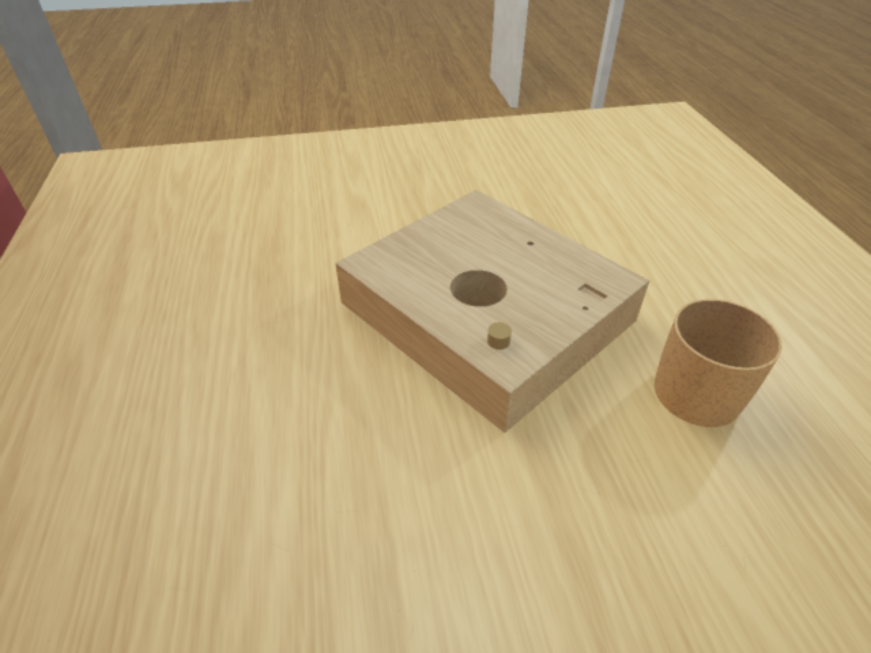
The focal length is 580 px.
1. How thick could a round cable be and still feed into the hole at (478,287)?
about 2in
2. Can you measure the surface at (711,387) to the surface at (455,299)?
about 7in
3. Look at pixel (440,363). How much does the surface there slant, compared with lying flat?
about 90°
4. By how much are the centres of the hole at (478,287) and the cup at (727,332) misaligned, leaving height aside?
about 7in
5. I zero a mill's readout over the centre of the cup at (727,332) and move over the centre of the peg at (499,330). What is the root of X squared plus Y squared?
about 6in
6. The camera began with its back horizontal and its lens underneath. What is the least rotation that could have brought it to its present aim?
about 46°
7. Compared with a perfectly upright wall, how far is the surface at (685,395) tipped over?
about 3°
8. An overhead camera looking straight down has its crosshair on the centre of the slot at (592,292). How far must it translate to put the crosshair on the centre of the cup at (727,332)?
about 4in
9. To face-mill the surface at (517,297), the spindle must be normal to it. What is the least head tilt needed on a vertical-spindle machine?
about 0°
